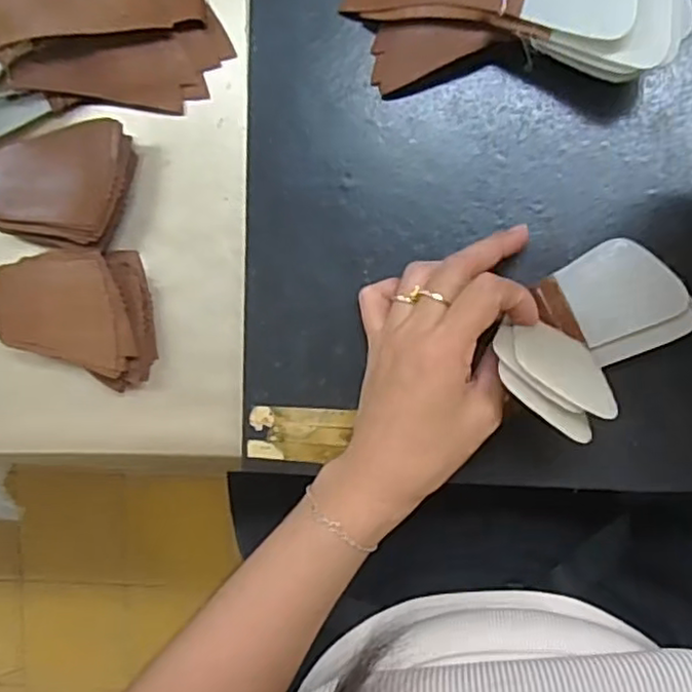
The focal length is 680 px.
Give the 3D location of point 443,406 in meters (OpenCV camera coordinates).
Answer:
(0.046, 0.029, 0.315)

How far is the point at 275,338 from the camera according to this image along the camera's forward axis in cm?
39.1

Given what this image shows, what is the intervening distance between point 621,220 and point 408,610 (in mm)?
254

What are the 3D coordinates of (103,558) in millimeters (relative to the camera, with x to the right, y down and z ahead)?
(-425, 376, 1203)

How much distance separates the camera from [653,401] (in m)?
0.361

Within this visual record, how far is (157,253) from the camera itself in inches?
16.79

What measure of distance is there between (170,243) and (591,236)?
245mm

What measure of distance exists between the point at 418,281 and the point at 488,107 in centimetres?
10.8

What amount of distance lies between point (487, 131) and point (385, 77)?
62mm

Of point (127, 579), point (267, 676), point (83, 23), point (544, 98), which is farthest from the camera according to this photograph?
point (127, 579)

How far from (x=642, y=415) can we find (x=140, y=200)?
318 millimetres

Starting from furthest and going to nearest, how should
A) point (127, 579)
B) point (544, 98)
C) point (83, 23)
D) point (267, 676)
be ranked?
point (127, 579), point (83, 23), point (544, 98), point (267, 676)

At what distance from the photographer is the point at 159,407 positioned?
42.8 centimetres

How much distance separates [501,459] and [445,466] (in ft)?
0.243

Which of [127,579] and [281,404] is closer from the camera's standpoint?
[281,404]

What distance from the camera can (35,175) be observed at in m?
0.412

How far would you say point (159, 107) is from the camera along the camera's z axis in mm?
422

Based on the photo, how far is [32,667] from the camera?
126.1 centimetres

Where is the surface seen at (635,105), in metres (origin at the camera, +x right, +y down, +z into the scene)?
(0.154, -0.127, 0.361)

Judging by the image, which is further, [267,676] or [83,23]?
[83,23]

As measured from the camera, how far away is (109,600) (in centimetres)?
122.8

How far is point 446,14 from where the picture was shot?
35.6 cm
